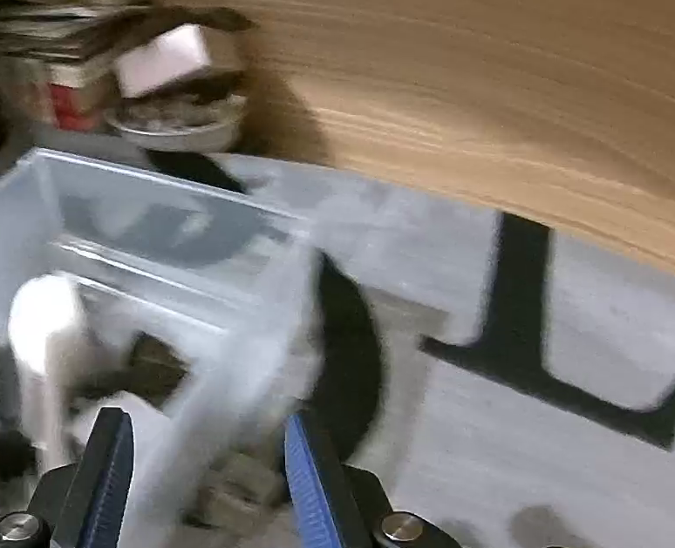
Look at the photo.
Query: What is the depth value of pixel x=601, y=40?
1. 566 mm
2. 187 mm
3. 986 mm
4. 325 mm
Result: 4.
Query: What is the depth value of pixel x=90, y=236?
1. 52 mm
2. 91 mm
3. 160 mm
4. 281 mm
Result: 4.
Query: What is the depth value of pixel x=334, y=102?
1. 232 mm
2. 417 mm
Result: 2.
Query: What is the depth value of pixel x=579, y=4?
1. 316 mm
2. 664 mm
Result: 1.
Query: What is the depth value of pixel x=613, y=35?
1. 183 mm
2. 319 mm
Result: 2.
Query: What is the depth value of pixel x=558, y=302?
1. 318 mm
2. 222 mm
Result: 1.
